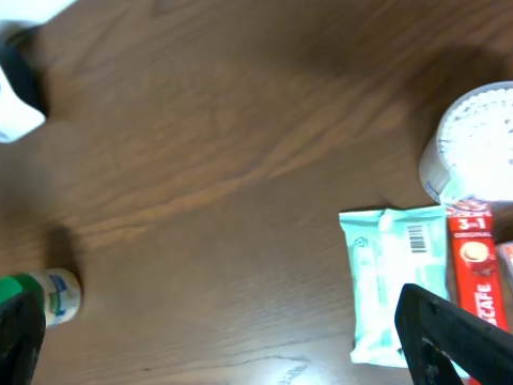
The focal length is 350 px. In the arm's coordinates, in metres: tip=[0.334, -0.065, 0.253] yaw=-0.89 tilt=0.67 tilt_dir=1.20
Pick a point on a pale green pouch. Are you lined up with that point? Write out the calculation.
Pale green pouch: at (395, 239)
Spot straight below the gripper: (313, 263)
Offset right in the picture ~ 0.073 m
Offset up in the picture ~ 0.023 m
Picture right, in the arm's axes = (cos(yaw), sin(yaw)) = (cos(-0.89), sin(-0.89)) = (0.629, -0.777)
Picture up, in the arm's axes = (-sin(yaw), cos(yaw)) = (0.777, 0.629)
Move = offset right * picture right + offset up * picture up = 0.073 * (0.629, -0.777) + 0.023 * (0.777, 0.629) = (0.064, -0.042) m
Goal = tip + move = (0.334, -0.065) + (0.064, -0.042) = (0.398, -0.107) m
Length of the move = sqrt(0.064**2 + (-0.042)**2) = 0.077 m
Lined up (within 0.02 m)? 0.077 >= 0.02, so no
